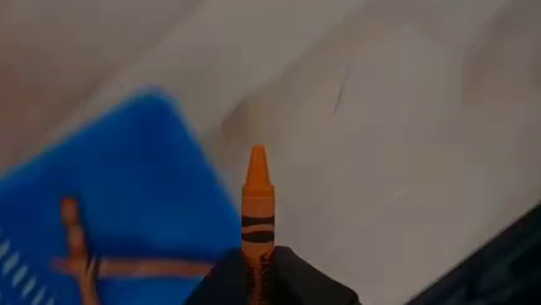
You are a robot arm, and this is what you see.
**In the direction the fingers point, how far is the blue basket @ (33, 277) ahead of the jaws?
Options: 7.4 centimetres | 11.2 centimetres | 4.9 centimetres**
7.4 centimetres

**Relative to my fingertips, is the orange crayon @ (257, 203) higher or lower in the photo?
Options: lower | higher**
higher

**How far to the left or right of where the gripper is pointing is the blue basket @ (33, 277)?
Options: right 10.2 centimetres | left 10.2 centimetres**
left 10.2 centimetres

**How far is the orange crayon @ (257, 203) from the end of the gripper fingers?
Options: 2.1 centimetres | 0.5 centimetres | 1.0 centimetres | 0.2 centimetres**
2.1 centimetres

